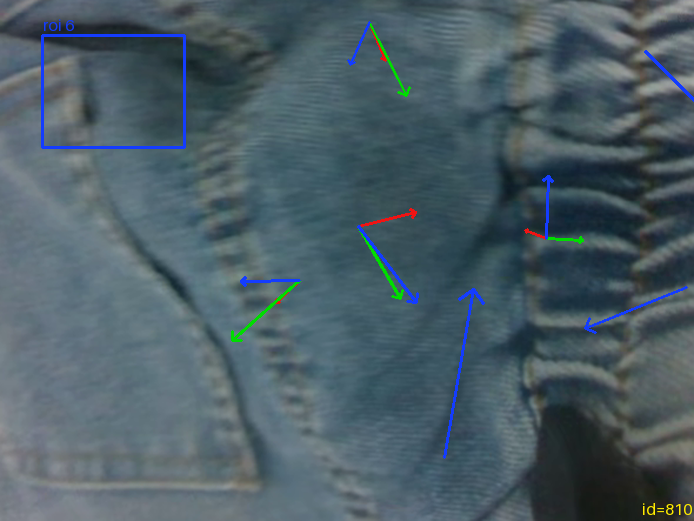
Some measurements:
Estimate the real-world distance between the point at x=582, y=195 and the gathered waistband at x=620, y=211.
0.6 cm

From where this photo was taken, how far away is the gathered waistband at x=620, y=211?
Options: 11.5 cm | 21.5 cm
11.5 cm

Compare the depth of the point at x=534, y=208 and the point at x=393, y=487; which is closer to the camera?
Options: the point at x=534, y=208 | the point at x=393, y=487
the point at x=534, y=208

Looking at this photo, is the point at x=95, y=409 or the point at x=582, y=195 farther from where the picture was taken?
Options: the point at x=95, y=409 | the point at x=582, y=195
the point at x=95, y=409

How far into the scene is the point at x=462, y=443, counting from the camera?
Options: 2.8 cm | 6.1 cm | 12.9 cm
12.9 cm

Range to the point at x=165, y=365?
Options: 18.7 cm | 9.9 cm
18.7 cm

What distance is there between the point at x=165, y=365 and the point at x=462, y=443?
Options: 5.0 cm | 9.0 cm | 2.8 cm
9.0 cm

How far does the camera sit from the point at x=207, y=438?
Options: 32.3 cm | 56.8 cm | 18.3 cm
18.3 cm

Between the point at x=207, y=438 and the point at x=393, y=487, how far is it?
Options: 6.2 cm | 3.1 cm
6.2 cm

